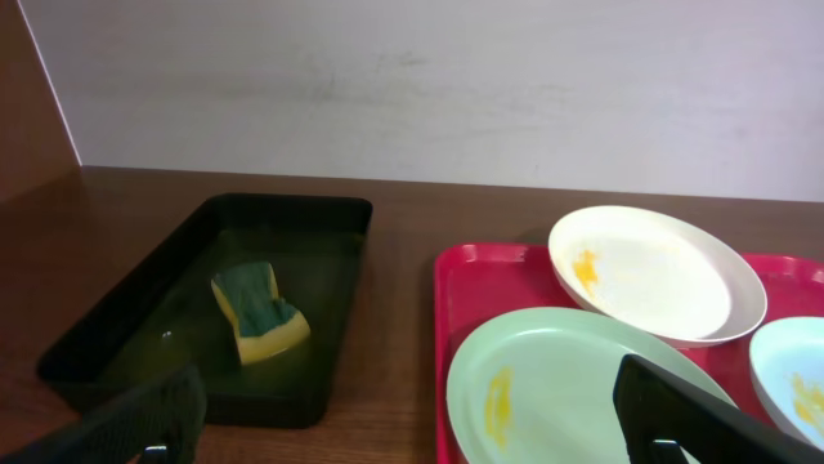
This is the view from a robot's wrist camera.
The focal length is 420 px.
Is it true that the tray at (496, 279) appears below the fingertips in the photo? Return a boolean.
false
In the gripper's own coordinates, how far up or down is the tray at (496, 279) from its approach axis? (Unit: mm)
153 millimeters down
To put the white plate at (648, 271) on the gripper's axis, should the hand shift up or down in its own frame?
down
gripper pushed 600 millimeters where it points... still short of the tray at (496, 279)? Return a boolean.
false
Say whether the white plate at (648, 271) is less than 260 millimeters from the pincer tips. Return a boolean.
false
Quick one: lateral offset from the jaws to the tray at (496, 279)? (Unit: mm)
83 millimeters right
